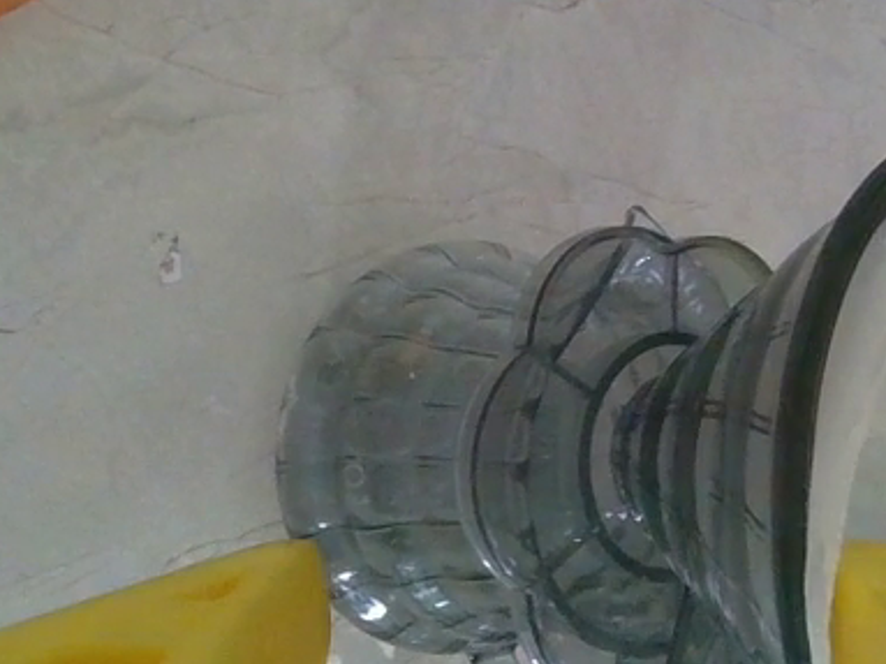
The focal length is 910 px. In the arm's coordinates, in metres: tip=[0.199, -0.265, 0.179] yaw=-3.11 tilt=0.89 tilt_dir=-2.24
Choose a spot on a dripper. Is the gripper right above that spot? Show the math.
Dripper: pixel (600, 452)
Spot straight below the gripper: (148, 491)
Offset right in the image ≈ 0.052 m
Offset up in the image ≈ 0.011 m
Image right, in the arm's axes = (cos(yaw), sin(yaw)) = (cos(-3.11), sin(-3.11)) = (-1.000, -0.032)
Image up, in the arm's axes = (-sin(yaw), cos(yaw)) = (0.032, -1.000)
Move = offset right · image right + offset up · image up = 0.052 · (-1.000, -0.032) + 0.011 · (0.032, -1.000) = (-0.052, -0.013) m
Goal = tip + move = (0.199, -0.265) + (-0.052, -0.013) = (0.147, -0.278) m
Distance to move = √((-0.052)² + (-0.013)²) = 0.054 m
Lined up (within 0.02 m)? 0.054 ≥ 0.02, so no
